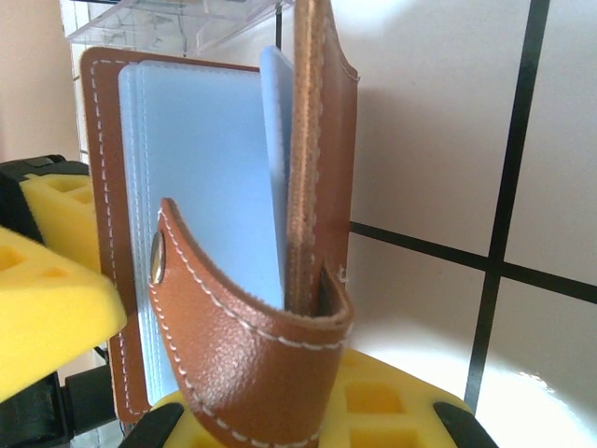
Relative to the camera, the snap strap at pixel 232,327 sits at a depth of 5.4 cm.
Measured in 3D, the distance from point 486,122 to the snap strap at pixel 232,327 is 8.1 cm.
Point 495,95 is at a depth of 9.1 cm.
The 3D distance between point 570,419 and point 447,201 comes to 6.0 cm.
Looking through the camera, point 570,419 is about 8.7 cm away.
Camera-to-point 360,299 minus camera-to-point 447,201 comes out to 3.1 cm.
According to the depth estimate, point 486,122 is 9.3 cm from the camera.
